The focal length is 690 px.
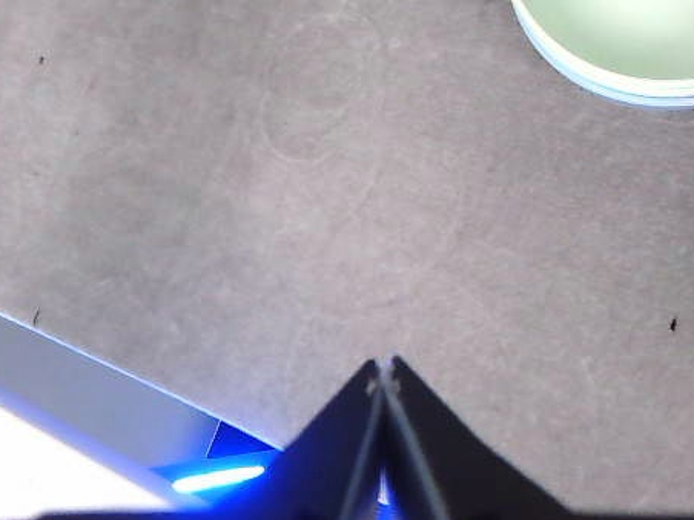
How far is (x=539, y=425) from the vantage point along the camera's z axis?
12.76 inches

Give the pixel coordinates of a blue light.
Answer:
(217, 480)

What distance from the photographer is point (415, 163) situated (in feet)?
1.166

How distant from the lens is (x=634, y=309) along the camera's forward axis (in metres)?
0.314

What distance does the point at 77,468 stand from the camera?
1.337ft

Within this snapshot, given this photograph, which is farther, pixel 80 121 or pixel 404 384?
pixel 80 121

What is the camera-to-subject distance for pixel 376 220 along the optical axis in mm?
360

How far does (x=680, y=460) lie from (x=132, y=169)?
1.072ft

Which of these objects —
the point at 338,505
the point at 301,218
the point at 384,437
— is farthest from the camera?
the point at 301,218

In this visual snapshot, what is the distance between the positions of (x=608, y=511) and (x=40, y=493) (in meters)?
0.312

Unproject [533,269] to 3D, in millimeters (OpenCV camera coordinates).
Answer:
(90, 4, 331)

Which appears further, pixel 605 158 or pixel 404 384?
pixel 605 158

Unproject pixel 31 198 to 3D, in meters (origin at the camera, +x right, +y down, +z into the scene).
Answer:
(-0.192, -0.038, 0.435)

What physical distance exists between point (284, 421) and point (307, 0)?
0.230 metres

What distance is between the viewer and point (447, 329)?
1.124 ft

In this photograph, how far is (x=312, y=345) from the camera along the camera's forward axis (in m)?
0.366

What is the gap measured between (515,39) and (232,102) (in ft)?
0.522

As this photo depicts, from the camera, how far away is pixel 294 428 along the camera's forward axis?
0.365 meters
